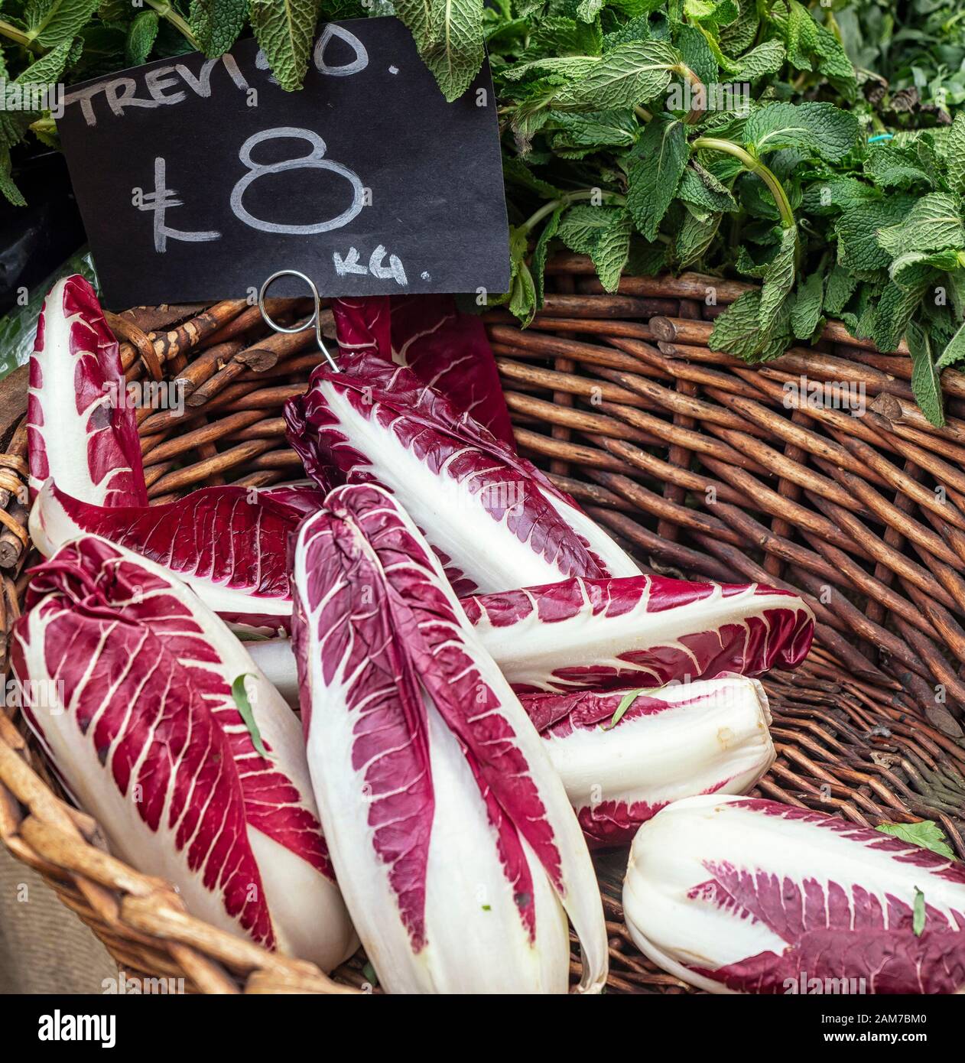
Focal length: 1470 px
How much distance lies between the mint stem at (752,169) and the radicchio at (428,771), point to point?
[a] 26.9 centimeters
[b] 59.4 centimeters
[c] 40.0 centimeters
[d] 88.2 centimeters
a
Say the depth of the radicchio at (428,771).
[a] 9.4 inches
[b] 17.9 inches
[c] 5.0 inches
b
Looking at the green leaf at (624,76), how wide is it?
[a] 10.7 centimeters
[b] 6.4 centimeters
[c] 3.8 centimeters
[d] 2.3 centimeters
d
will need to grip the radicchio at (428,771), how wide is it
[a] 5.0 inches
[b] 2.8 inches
b
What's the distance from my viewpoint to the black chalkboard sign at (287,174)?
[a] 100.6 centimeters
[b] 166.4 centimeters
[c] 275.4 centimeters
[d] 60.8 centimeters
d
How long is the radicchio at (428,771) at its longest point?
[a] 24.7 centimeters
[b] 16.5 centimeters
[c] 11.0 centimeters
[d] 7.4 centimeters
b
